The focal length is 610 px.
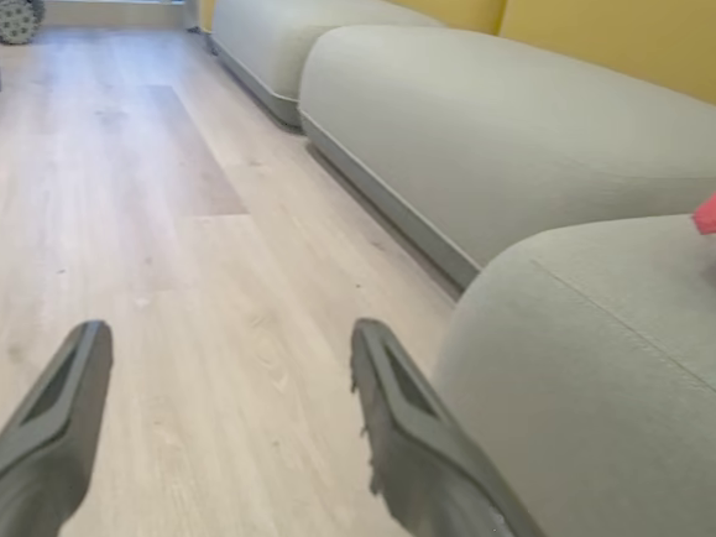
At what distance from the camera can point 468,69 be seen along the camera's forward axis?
129.8 centimetres

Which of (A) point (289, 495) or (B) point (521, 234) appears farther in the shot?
(B) point (521, 234)

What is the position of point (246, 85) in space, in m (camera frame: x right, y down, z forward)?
(-0.453, -0.741, 2.405)

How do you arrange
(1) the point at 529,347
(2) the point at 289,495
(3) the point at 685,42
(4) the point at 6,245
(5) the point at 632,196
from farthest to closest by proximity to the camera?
(3) the point at 685,42 → (4) the point at 6,245 → (5) the point at 632,196 → (2) the point at 289,495 → (1) the point at 529,347

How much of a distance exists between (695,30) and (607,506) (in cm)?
120.7

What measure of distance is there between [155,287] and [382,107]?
65.0 centimetres

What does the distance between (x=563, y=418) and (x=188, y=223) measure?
0.972 meters

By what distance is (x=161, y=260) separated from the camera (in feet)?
3.798

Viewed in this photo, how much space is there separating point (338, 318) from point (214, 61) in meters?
2.089

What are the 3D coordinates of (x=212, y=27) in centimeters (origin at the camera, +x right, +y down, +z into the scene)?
(-68.5, -113.4, 275.6)

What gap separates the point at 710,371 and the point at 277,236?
0.948m

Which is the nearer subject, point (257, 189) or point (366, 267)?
point (366, 267)

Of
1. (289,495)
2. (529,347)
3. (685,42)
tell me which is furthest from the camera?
(685,42)

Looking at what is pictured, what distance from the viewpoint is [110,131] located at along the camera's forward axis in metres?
1.765

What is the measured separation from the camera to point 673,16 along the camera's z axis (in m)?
1.419

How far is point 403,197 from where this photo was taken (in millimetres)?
1297

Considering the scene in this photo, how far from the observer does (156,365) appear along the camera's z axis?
0.893 meters

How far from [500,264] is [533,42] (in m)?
1.357

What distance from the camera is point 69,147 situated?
1.611 metres

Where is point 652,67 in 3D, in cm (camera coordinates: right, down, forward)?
(64.9, -45.2, 147.5)

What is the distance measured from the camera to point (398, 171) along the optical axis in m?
1.310

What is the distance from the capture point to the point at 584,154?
930 millimetres

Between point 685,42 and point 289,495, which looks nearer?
point 289,495
